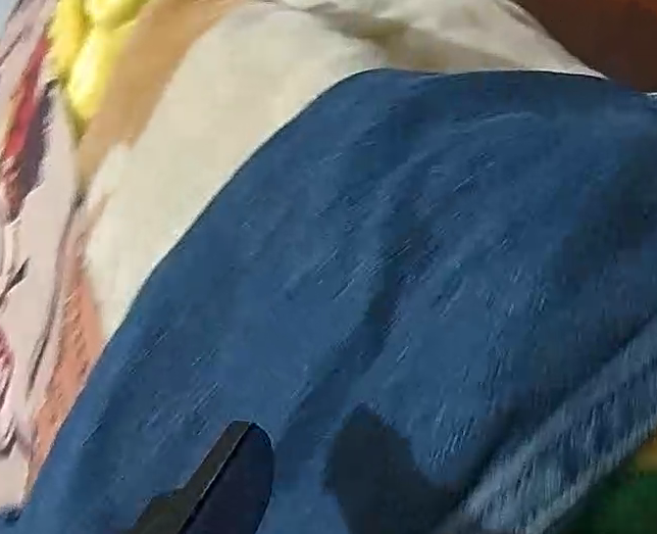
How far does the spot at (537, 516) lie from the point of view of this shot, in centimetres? Estimated at 9.5 cm.
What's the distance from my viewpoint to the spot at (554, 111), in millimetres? The depth is 140 mm.
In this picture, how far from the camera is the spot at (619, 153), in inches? Depth: 4.7 in.
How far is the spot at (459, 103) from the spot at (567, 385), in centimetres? The distance is about 8.2 cm.
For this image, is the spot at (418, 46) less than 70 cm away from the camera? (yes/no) yes
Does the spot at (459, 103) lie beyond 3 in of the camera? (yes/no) yes
